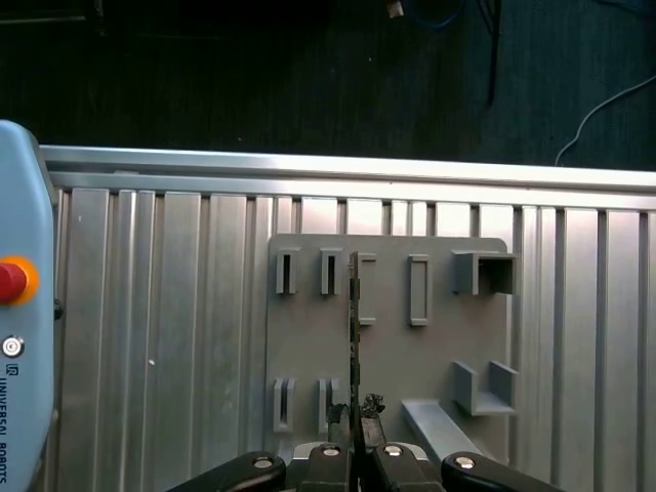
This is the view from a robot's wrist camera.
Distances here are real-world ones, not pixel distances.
1. Pixel (511, 275) and pixel (620, 129): distance?
around 1224 mm
2. Estimate the true distance between pixel (563, 171) and pixel (449, 301).
around 157 mm
3. Quick check: how far is pixel (30, 71) from pixel (375, 370)?
around 1306 mm
4. Estimate depth: pixel (511, 275).
around 317 mm
